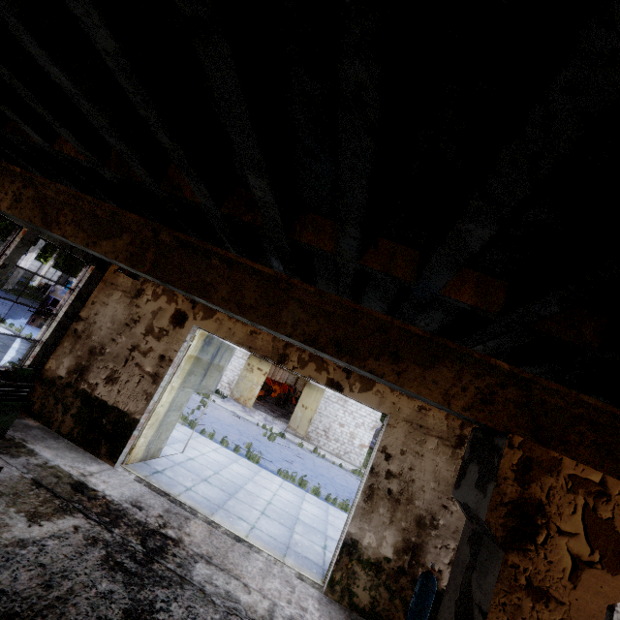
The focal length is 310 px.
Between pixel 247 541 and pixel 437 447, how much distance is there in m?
4.83

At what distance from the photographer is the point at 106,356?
8344mm

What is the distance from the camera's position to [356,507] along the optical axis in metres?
6.88

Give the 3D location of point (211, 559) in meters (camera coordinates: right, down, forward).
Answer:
(-1.89, 4.78, 5.95)

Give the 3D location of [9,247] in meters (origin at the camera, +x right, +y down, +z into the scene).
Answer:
(-6.48, -1.35, 6.68)

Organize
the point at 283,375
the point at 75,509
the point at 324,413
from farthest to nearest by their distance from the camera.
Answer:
the point at 283,375 → the point at 324,413 → the point at 75,509

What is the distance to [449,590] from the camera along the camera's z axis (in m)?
2.15

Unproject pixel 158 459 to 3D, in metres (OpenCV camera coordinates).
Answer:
(-4.56, 4.50, 9.33)

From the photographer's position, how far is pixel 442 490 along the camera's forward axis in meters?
6.83

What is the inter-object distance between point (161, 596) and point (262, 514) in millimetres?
4648

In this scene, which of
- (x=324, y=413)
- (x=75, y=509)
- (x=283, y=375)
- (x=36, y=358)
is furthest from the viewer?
(x=283, y=375)

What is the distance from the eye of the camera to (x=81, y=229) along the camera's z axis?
9.07ft

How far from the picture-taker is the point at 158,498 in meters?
7.13

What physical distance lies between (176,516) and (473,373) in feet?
24.2

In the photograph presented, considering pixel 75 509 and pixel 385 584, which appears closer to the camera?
pixel 75 509

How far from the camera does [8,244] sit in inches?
262

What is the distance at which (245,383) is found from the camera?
85.4 feet

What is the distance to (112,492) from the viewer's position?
258 inches

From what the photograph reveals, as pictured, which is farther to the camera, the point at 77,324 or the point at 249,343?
the point at 77,324

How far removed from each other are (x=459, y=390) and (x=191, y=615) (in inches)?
212

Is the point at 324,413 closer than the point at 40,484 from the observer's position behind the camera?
No

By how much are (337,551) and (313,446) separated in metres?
17.9

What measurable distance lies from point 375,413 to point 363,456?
11.2ft
